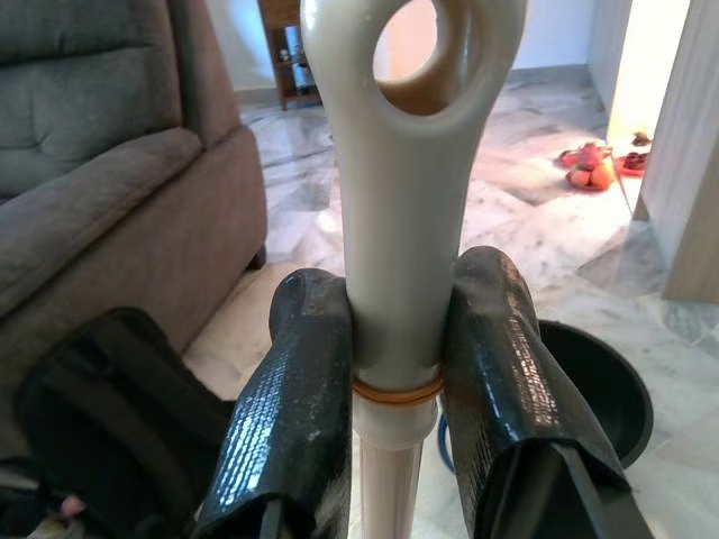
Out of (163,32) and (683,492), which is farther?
(163,32)

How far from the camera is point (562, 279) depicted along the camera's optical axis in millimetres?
1243

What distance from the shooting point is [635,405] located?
0.650 metres

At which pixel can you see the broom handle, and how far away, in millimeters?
(401, 212), 70 millimeters

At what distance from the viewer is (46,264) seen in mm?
793

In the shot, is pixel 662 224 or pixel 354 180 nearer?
pixel 354 180

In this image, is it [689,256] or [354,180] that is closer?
[354,180]

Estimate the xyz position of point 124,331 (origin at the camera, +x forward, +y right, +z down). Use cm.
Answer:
(83.4, -43.5, 11.8)

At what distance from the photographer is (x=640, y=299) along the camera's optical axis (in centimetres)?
114.5

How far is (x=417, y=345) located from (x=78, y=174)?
99.1 cm

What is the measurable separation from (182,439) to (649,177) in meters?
1.372

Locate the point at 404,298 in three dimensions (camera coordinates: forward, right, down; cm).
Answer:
(8.0, 0.7, 0.5)

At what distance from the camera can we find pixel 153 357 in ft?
2.785

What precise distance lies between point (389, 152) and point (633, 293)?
1.297 metres

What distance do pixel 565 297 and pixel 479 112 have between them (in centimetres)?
123.5

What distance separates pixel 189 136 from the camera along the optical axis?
1.051 m

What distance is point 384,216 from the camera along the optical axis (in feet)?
0.232

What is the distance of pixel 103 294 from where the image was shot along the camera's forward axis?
0.851 meters
